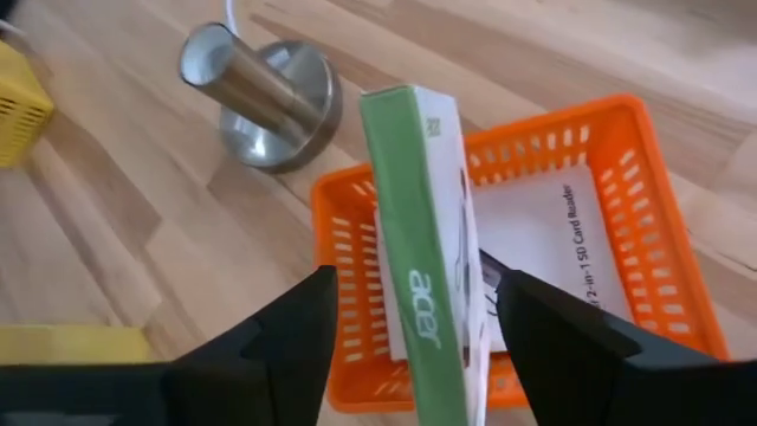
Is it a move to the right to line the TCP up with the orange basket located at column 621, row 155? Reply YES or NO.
YES.
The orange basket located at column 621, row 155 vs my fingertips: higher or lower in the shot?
Higher.
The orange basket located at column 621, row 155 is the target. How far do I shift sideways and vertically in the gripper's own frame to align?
Right 8.9 centimeters, then up 2.2 centimeters.
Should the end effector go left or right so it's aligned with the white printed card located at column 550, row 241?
Right.
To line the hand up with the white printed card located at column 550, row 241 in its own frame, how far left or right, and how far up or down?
Right 7.0 centimeters, then down 2.3 centimeters.
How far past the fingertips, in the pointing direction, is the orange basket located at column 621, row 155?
Approximately 6.6 centimeters.
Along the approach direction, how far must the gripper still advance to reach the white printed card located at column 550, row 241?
Approximately 7.6 centimeters.
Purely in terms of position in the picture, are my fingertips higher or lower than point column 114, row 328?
Higher.
